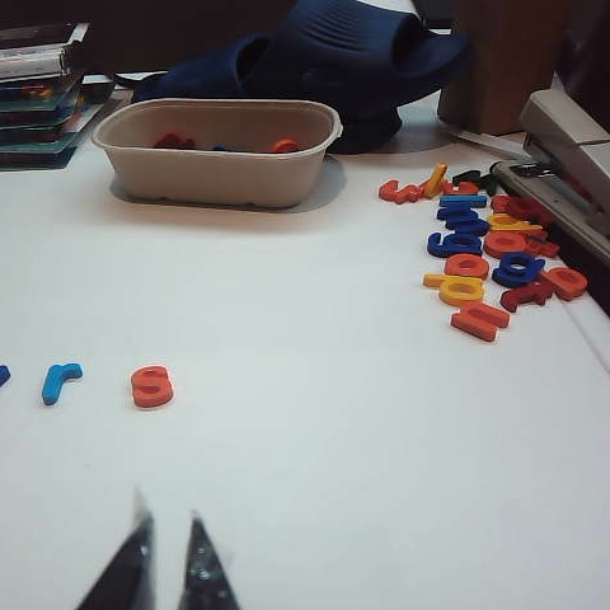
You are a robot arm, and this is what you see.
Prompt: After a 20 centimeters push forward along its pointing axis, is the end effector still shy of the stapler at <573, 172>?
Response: Yep.

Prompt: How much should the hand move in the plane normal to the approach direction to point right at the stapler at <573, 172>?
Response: 22.8 centimeters to the right, then 4.2 centimeters down.

